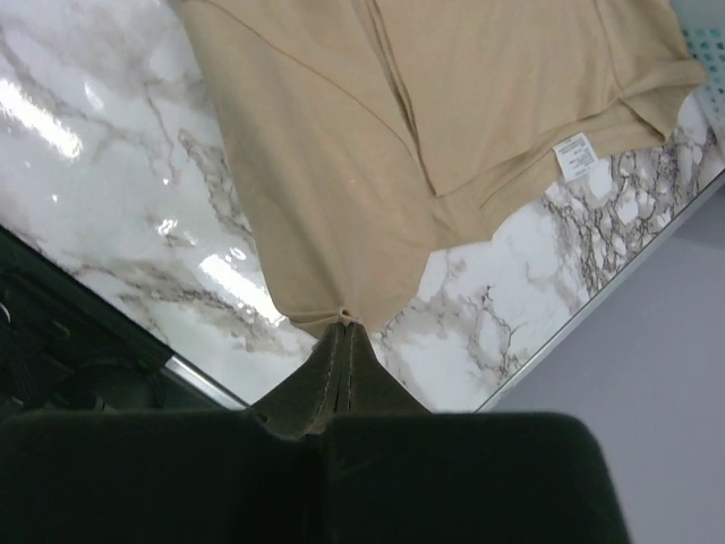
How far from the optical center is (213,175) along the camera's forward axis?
287 mm

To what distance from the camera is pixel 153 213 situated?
28.4 cm

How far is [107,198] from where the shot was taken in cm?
27.5

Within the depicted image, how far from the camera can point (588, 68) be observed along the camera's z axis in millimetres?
329

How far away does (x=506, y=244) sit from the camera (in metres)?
0.364

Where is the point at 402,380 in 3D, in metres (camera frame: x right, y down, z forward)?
(0.031, 0.089, 0.376)

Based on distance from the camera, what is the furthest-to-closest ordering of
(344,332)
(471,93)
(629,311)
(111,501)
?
1. (629,311)
2. (471,93)
3. (344,332)
4. (111,501)

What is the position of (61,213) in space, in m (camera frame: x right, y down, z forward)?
(-0.187, -0.037, 0.270)

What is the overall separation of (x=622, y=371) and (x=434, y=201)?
0.810ft

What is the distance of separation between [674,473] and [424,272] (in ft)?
0.791

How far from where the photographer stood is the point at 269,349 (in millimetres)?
334

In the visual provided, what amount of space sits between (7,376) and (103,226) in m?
0.119

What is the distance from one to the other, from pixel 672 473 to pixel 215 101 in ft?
1.349

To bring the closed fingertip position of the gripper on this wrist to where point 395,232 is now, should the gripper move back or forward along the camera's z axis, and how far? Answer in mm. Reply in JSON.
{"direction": "forward", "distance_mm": 150}

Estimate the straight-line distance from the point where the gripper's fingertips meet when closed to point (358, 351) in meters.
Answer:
0.032

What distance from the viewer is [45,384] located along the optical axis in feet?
0.965

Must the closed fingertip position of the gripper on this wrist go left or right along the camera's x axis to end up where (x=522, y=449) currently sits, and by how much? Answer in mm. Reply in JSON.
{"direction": "right", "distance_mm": 18}

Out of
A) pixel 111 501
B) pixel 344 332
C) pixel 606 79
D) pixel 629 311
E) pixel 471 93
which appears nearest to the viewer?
pixel 111 501

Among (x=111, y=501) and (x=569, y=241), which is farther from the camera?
(x=569, y=241)

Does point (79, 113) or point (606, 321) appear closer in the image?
point (79, 113)

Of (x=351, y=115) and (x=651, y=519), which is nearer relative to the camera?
(x=351, y=115)

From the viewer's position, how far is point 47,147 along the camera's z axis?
10.16 inches

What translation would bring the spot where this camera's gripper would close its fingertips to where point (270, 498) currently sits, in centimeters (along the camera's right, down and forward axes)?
(-0.4, 0.4, -10.2)

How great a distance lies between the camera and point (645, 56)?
0.333 metres

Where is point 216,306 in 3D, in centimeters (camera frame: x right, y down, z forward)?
(-10.5, 2.3, 31.4)

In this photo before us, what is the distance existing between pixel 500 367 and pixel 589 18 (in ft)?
0.934

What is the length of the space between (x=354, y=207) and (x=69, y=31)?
0.613 ft
